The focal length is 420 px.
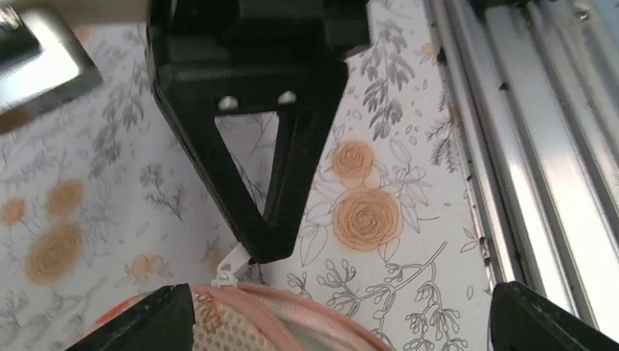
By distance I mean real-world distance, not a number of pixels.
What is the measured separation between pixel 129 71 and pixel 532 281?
0.33m

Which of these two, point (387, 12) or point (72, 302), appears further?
point (387, 12)

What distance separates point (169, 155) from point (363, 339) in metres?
0.20

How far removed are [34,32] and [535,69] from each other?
26.7 centimetres

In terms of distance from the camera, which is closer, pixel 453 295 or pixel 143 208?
pixel 453 295

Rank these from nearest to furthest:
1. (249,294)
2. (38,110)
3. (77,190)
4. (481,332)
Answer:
(38,110) < (249,294) < (481,332) < (77,190)

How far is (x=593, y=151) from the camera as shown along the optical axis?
225mm

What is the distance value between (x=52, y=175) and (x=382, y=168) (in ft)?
0.79

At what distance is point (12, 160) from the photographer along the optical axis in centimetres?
32.7

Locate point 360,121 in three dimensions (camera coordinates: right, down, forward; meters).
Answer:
(0.034, -0.036, 0.274)

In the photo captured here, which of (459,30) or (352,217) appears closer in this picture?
(352,217)

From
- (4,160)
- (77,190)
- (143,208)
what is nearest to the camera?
(143,208)

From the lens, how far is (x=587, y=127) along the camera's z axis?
9.16 inches

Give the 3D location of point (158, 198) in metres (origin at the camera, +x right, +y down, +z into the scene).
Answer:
(-0.099, 0.015, 0.281)

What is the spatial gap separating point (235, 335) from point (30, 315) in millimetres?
186

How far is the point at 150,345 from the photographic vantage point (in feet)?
0.26

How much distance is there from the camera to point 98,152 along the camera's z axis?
312mm

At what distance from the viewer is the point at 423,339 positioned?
0.21m

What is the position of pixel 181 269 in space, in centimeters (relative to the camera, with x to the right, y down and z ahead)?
(-7.6, 5.5, 25.3)

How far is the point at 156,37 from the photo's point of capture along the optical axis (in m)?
0.14

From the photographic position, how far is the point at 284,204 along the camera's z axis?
0.16m

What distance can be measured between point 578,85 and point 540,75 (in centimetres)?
2.3

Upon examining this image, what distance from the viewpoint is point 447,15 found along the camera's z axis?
0.30 m
